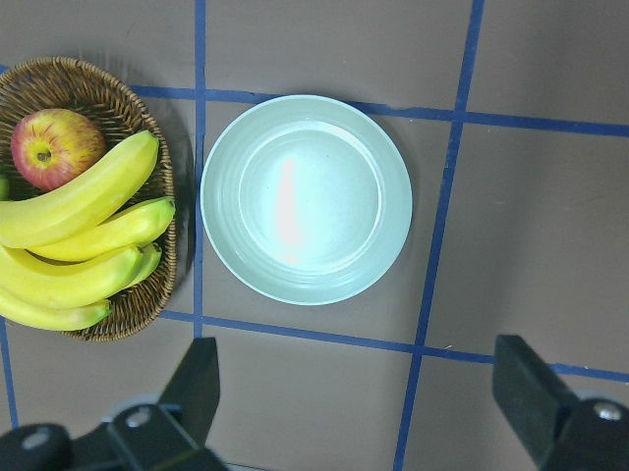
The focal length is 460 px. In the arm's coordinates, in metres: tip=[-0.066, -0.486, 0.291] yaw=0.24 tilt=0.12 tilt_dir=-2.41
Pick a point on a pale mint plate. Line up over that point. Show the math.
Pale mint plate: pixel (307, 201)
Spot straight below the gripper: (373, 197)
Offset right in the image: about -0.063 m
Offset up in the image: about -0.005 m
Image right, in the arm's axes = (cos(yaw), sin(yaw)) = (cos(0.24), sin(0.24)) = (0.971, 0.238)
Image up, in the arm's axes = (-sin(yaw), cos(yaw)) = (-0.238, 0.971)
Move = offset right * image right + offset up * image up = -0.063 * (0.971, 0.238) + (-0.005) * (-0.238, 0.971) = (-0.060, -0.020) m
Goal = tip + move = (-0.066, -0.486) + (-0.060, -0.020) = (-0.126, -0.506) m
Distance to move = sqrt((-0.060)^2 + (-0.020)^2) = 0.063 m
Already lined up (within 0.02 m)? 0.063 >= 0.02, so no
